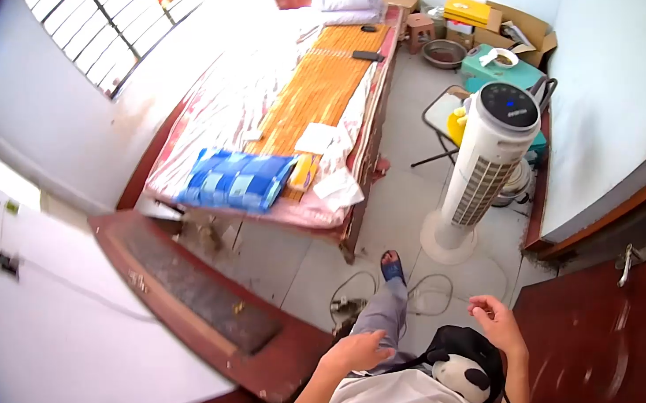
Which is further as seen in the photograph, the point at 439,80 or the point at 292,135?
the point at 439,80

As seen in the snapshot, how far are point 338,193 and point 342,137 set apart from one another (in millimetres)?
318

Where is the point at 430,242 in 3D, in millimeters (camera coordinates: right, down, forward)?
(583, 222, 1388)

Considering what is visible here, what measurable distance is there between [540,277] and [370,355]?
1346 mm

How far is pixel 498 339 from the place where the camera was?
13.70 inches

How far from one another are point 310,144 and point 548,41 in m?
2.198

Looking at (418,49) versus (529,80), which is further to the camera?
(418,49)

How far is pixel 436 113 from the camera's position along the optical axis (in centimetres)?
118.7

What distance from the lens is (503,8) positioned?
150.1 cm

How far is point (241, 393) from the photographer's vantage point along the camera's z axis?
59.3 cm

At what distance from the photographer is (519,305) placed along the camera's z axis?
3.472 feet

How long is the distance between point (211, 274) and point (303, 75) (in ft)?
4.084

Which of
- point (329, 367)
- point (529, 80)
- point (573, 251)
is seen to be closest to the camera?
point (329, 367)

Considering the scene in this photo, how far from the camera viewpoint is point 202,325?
2.623ft

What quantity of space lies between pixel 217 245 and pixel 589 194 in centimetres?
208.6

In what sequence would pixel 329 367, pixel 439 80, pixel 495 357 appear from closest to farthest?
pixel 329 367, pixel 495 357, pixel 439 80

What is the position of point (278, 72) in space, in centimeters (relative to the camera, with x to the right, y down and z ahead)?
(-31.3, -84.4, 162.5)

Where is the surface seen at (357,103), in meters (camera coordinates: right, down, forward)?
(0.172, -0.520, 1.362)

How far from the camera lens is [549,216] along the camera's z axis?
985 millimetres

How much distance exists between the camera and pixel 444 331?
537mm

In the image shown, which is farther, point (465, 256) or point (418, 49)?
point (418, 49)

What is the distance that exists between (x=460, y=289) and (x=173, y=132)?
6.983ft

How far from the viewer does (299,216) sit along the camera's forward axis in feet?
3.687
